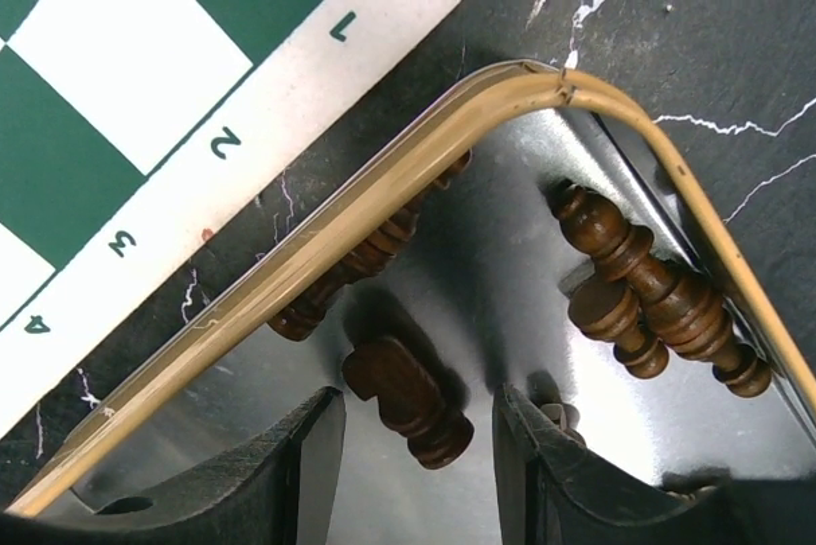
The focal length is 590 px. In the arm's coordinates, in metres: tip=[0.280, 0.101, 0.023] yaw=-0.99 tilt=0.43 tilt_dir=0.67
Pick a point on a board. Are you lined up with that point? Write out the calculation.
Board: at (89, 121)
Where the gripper would land: (413, 398)
Error right in the picture ≈ -0.070 m
Error up in the picture ≈ 0.066 m
Picture right, in the arm's axes = (cos(yaw), sin(yaw)) = (cos(-0.99), sin(-0.99)) = (0.549, -0.836)
Picture up, in the arm's axes = (-sin(yaw), cos(yaw)) = (0.836, 0.549)
Move = error right × picture right + error up × picture up = -0.070 × (0.549, -0.836) + 0.066 × (0.836, 0.549) = (0.017, 0.095) m
Goal = tip + move = (0.280, 0.101) + (0.017, 0.095) = (0.297, 0.196) m
Distance to move = √(0.017² + 0.095²) = 0.097 m
Lined up (within 0.02 m)? 0.097 ≥ 0.02, so no
